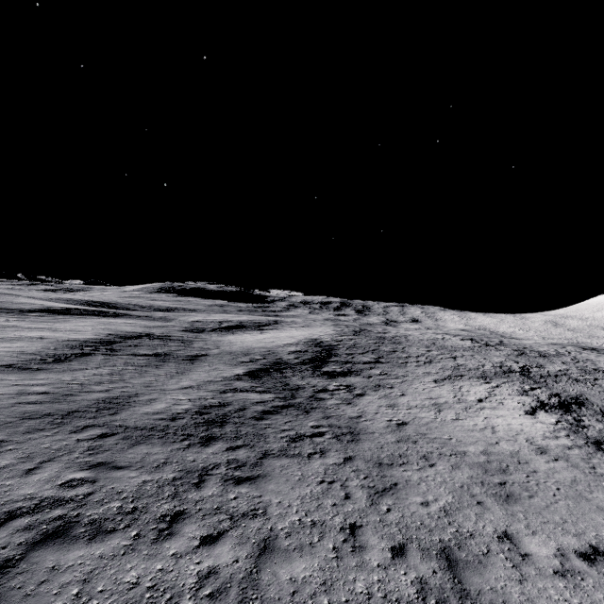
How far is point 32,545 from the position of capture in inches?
218

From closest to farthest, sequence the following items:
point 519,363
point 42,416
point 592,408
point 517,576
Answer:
point 517,576, point 42,416, point 592,408, point 519,363

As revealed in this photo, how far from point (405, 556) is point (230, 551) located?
3.79 m

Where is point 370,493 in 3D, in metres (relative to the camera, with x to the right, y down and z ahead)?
(2.02, 5.63, 8.90)

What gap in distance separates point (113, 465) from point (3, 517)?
243 centimetres

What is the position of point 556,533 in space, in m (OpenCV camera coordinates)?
(6.82, 6.21, 8.09)

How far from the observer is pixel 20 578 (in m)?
4.91

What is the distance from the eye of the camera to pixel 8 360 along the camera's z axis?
1666 cm

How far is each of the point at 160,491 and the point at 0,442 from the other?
17.5ft

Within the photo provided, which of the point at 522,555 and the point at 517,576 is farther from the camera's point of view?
the point at 522,555

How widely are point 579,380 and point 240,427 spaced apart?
3174 cm

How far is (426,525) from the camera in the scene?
25.6 feet

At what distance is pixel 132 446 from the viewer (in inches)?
373

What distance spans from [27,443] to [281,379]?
1386 cm

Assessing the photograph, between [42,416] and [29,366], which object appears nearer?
[42,416]

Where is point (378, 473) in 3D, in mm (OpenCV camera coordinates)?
(2587, 5760, 10156)

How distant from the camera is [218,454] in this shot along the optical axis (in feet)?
32.3

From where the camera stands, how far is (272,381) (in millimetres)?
20250

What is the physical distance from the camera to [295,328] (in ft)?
156

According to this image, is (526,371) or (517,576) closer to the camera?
(517,576)

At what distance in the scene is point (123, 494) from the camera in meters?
7.20

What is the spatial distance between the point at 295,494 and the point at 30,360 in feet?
57.8

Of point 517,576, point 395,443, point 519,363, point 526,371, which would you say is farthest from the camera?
point 519,363
